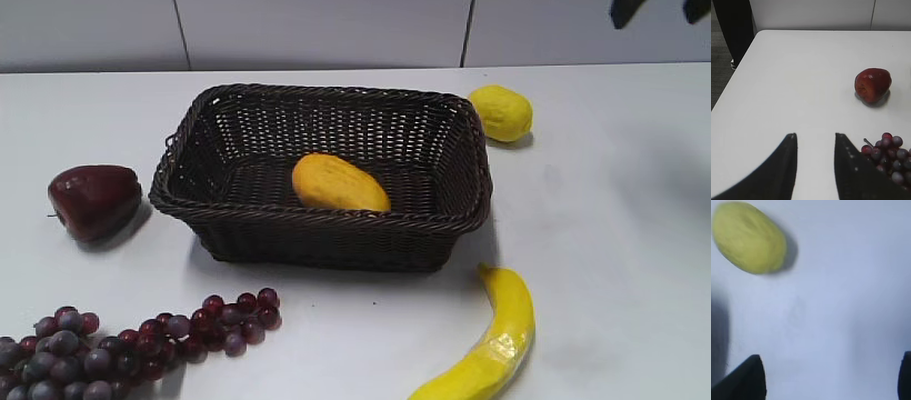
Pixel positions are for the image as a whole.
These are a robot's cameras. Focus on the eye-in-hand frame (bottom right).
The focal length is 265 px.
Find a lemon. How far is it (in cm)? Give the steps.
Pixel: (750, 237)
Edges: (731, 263), (768, 217)
Span in pixels = sqrt((768 - 731)^2 + (263 - 217)^2) = 59 px
Physical span: about 5.4 cm
Distance = focal length * physical span / span in pixels = 265 * 5.4 / 59 = 24.3 cm
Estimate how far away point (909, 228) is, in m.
0.290
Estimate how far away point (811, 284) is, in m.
0.296
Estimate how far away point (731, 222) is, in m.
0.229
